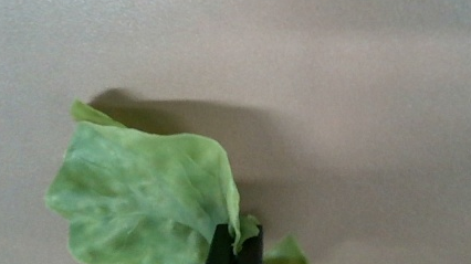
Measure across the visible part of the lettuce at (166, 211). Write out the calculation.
True span ~ 7.2 cm
Opposite edges: (55, 180), (253, 235)
Apparent span = sqrt((253 - 55)**2 + (235 - 180)**2) = 205 px
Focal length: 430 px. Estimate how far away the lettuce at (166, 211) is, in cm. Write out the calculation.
Depth = focal length * true span / apparent span = 430 * 7.2 / 205 = 15.1 cm
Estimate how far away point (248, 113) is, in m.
0.168
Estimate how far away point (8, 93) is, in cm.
17.3
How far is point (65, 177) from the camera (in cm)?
14.8
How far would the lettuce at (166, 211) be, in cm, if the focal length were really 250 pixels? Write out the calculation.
Depth = focal length * true span / apparent span = 250 * 7.2 / 205 = 8.8 cm
